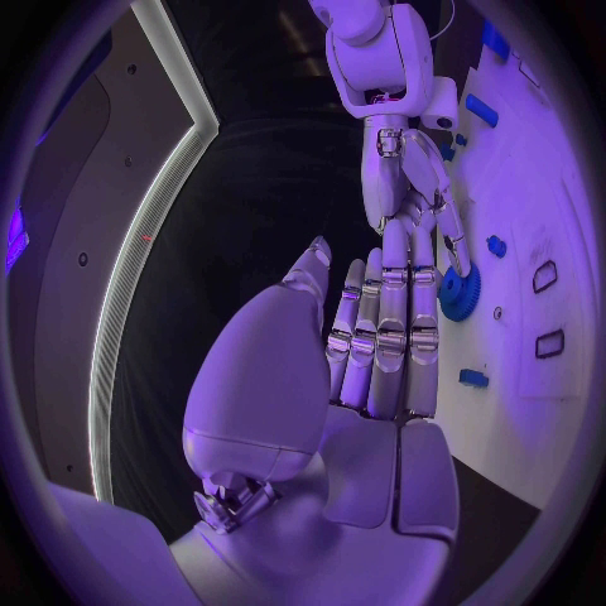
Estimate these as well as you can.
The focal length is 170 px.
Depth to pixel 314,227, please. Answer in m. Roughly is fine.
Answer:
0.64 m
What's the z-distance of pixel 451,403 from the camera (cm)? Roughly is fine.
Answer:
14 cm
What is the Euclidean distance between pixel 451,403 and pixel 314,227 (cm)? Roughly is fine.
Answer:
61 cm
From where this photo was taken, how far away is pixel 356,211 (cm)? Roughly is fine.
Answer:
63 cm
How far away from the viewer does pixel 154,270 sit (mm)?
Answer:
819 mm
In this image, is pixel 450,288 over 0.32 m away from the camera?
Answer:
No
